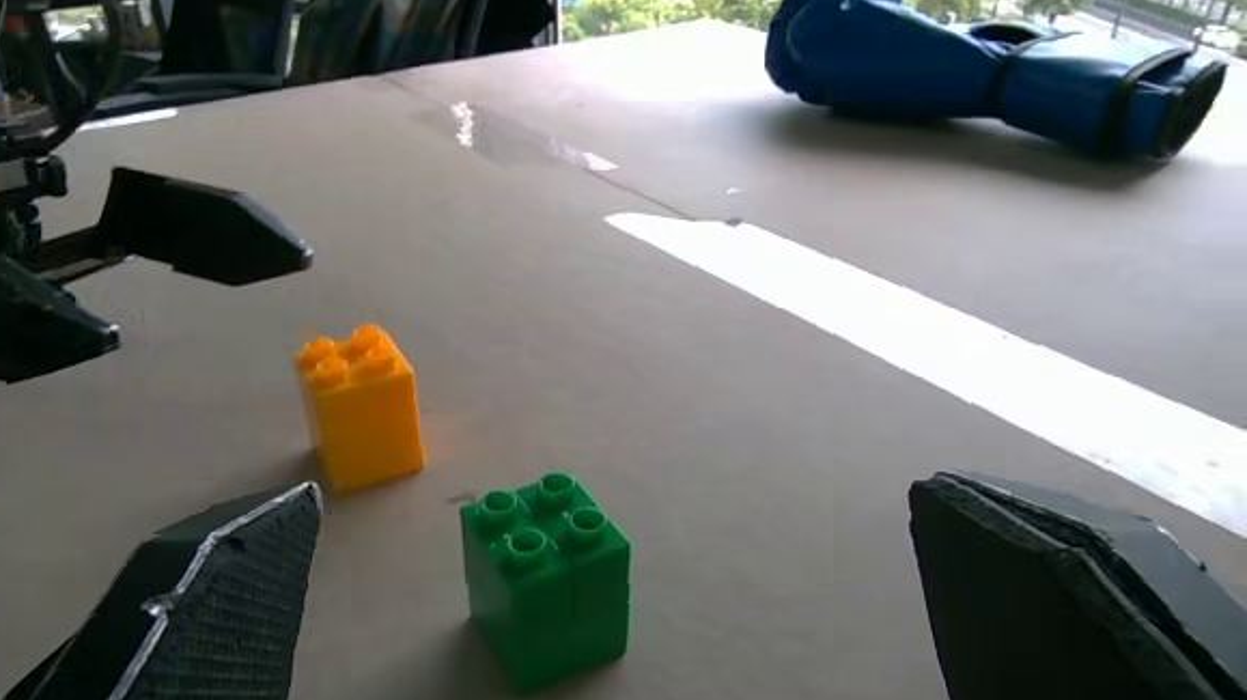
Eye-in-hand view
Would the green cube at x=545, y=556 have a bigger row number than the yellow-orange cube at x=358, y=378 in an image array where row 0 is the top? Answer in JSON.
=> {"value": "yes"}
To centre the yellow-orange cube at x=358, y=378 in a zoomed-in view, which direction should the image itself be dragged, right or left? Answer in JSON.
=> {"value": "right"}
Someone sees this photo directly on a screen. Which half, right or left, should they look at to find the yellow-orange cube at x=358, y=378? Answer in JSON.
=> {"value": "left"}
